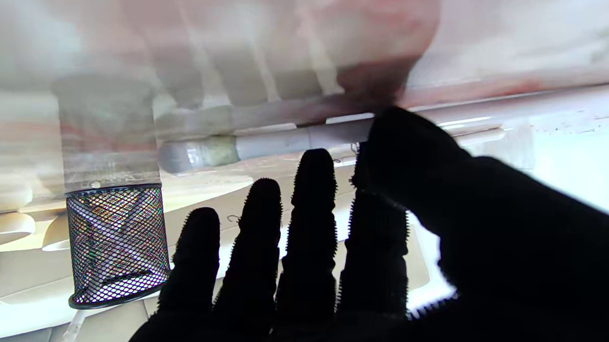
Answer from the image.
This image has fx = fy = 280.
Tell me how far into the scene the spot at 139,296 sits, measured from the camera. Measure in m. 0.244 metres.
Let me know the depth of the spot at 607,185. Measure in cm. 63.6 centimetres.
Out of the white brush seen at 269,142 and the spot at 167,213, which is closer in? The white brush seen at 269,142.
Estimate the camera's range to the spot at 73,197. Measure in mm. 251 millimetres.
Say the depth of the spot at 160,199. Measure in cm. 28.9 centimetres.
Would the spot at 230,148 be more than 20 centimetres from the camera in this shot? No.
